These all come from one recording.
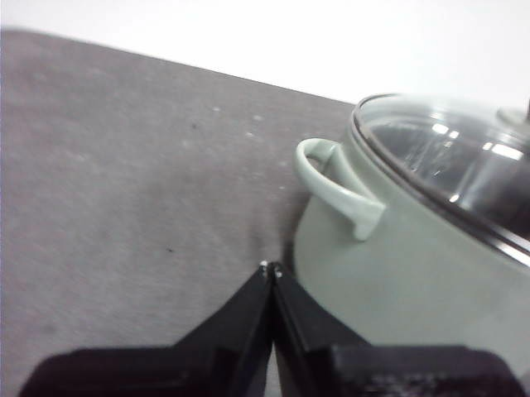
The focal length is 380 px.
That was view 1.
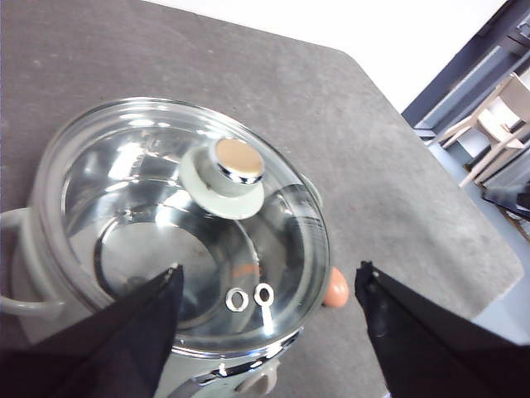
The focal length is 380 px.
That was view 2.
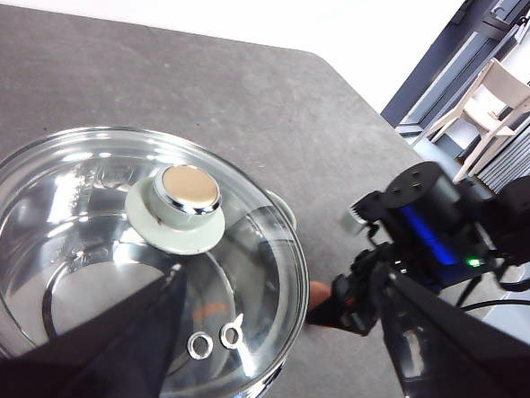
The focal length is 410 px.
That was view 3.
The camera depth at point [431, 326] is 9 cm.
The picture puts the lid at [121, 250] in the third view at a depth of 39 cm.
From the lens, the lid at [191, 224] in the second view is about 41 cm away.
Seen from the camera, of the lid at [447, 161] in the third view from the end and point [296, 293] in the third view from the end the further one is the lid at [447, 161] in the third view from the end.
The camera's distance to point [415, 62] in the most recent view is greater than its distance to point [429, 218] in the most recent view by 116 cm.
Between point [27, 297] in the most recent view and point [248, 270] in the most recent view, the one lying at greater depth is point [248, 270] in the most recent view.
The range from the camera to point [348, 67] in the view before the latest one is 106 cm.
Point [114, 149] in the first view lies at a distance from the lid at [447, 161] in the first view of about 33 cm.
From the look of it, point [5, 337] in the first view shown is 21 cm from the camera.
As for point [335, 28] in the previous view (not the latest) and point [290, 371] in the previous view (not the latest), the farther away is point [335, 28] in the previous view (not the latest).
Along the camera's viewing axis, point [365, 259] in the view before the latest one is 58 cm out.
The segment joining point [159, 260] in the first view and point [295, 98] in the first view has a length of 50 cm.
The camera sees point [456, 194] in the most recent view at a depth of 35 cm.
